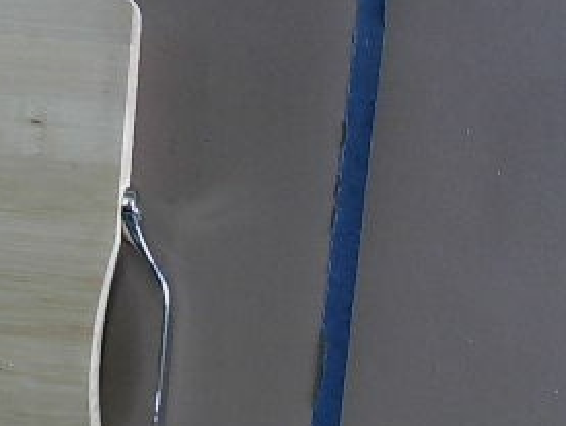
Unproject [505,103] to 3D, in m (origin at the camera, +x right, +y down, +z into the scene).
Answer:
(0.077, -0.037, 0.332)

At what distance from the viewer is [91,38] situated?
317mm

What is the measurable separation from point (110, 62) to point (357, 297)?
0.116 meters

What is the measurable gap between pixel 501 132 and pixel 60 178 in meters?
0.151

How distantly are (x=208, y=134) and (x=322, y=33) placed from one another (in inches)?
2.05

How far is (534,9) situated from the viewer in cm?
33.1

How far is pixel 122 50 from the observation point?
318 millimetres

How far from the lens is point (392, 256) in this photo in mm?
334

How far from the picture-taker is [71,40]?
12.49 inches

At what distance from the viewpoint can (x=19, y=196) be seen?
0.318m

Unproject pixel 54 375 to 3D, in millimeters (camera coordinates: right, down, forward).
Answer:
(-78, 56, 321)

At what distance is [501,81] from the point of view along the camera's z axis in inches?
13.07

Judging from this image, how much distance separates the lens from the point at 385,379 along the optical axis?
335mm

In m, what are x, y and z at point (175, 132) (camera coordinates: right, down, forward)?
(-0.037, -0.028, 0.333)

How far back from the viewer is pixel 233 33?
0.332 m

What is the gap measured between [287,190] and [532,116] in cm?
8.8

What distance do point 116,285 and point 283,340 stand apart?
2.44 inches

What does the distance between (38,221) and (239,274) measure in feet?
0.233
